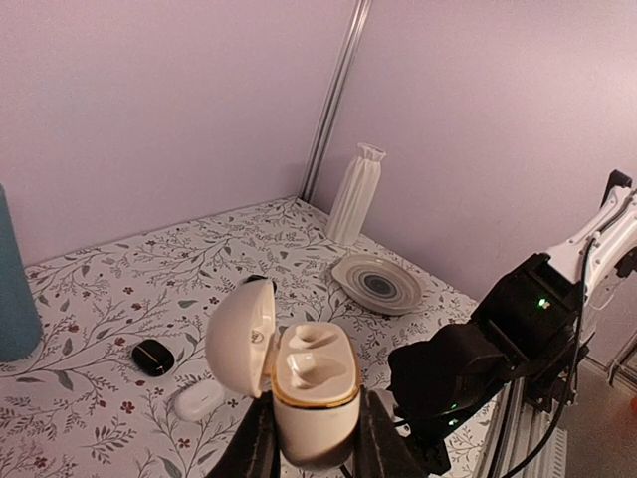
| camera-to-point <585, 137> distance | 56 centimeters |
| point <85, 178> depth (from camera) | 47 centimeters |
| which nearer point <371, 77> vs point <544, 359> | Point <544, 359> |
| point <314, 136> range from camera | 95 centimeters |
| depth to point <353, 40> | 82 centimeters |
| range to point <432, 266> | 86 centimeters |
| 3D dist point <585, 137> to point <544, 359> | 62 centimeters |
